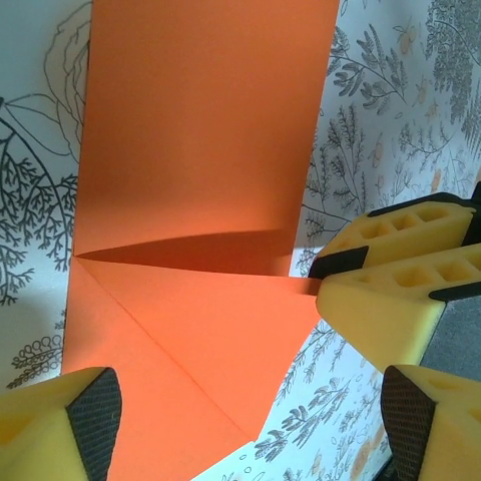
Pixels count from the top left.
<question>Give me the range from the camera to the orange sheet at (204, 87).</question>
<answer>11.5cm</answer>
<question>how far left right up down to get on the orange sheet at (204, 87)</question>
<answer>left 1.3cm / up 6.2cm</answer>
